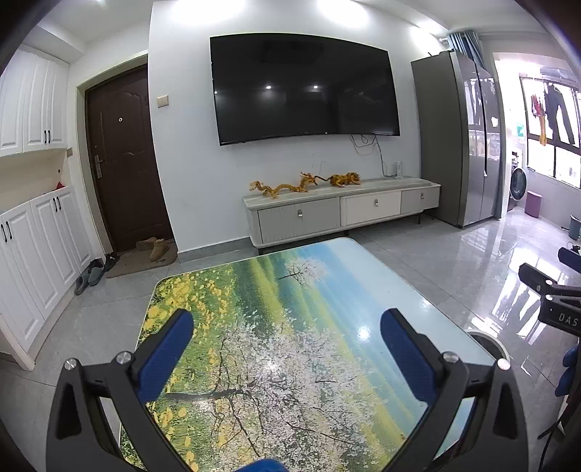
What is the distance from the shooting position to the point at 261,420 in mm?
217

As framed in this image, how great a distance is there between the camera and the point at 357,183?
5.456 feet

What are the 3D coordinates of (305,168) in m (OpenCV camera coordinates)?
(0.139, -0.584, 1.643)

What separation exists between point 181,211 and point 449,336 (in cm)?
167.0

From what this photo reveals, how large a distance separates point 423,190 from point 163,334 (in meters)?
2.15

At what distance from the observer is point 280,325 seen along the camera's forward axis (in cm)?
37.8

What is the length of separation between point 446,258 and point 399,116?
1389 millimetres

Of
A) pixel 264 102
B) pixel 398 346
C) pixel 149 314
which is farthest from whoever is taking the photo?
pixel 264 102

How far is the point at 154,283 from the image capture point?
1406 mm

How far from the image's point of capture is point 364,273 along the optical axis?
0.49 metres

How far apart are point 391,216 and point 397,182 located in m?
0.33

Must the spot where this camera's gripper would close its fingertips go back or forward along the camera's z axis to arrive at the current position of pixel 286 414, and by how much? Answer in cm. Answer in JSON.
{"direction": "forward", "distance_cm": 9.3}

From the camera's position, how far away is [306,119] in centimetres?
143.7

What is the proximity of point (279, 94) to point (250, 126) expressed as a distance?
32.1 centimetres

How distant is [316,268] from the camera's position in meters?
0.54

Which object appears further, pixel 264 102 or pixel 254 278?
pixel 264 102

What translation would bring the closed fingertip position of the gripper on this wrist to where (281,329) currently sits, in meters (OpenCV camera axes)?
(-0.011, 0.113, 0.240)

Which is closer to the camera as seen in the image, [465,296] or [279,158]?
[465,296]

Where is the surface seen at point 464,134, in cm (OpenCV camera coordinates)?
(154.9, -96.6, 131.2)

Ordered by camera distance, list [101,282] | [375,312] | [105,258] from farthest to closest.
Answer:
[105,258] > [101,282] > [375,312]

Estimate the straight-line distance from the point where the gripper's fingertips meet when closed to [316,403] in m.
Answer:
0.20

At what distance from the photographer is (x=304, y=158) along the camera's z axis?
1607 millimetres

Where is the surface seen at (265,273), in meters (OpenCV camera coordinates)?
(-0.055, 0.071, 0.540)

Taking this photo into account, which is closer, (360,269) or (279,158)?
(360,269)

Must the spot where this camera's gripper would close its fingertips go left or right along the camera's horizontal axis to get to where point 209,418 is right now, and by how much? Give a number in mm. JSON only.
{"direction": "left", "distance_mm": 104}

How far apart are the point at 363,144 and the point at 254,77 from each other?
3.454 ft

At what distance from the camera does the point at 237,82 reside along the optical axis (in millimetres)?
1189
